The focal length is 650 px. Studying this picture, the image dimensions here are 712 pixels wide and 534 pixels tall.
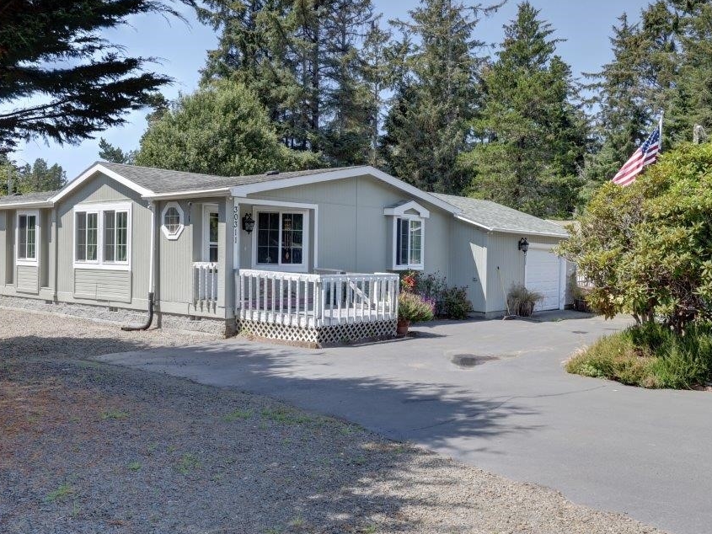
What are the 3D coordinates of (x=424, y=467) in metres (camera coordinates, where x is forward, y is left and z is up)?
(5.07, -0.54, -1.56)

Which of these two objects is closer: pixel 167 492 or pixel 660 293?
pixel 167 492

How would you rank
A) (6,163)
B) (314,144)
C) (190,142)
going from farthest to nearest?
(314,144)
(190,142)
(6,163)

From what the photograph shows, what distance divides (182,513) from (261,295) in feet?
29.3

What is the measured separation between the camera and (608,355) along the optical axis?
900 centimetres

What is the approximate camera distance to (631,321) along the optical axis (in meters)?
17.4

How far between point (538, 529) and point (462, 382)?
4.73m

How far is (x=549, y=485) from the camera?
463cm

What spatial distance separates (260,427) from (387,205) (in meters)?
10.6

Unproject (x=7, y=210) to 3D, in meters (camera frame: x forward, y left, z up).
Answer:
(18.94, 9.66, 1.57)

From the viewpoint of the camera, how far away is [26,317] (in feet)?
53.3

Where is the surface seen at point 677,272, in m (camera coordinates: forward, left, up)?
(8.32, -4.26, -0.07)

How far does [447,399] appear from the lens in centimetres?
754

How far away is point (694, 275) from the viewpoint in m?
8.38

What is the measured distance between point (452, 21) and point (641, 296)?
30.4m

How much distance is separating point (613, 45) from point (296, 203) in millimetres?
31292

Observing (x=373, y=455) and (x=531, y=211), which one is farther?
(x=531, y=211)

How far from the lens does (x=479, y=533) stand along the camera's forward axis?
3.79 m

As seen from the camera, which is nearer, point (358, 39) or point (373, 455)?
point (373, 455)

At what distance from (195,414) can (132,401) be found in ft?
3.21

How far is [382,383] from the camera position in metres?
8.42

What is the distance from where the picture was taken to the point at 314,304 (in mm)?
11631

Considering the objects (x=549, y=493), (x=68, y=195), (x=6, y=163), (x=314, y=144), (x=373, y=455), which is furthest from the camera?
(x=314, y=144)
